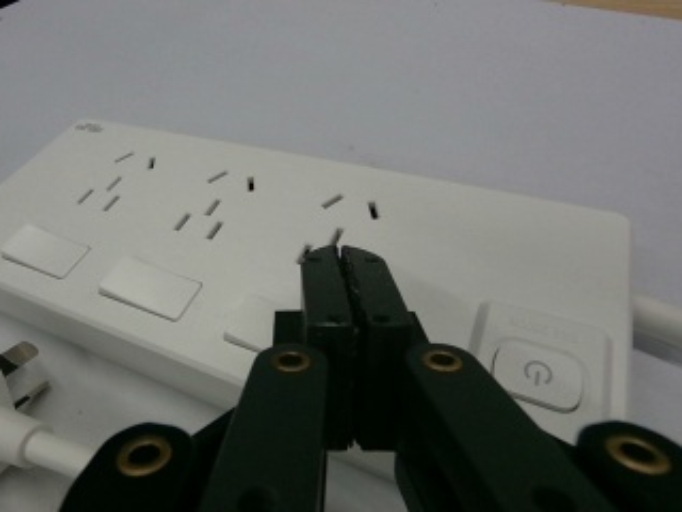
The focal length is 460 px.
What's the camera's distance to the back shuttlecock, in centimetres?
No back shuttlecock in view, so I can't say.
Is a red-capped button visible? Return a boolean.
false
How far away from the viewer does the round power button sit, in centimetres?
10.4 centimeters
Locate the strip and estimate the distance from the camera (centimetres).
(169, 214), 14.9 centimeters
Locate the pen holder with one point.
I don't see any pen holder in this image.
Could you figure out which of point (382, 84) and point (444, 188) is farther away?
point (382, 84)
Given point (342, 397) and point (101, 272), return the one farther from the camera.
point (101, 272)
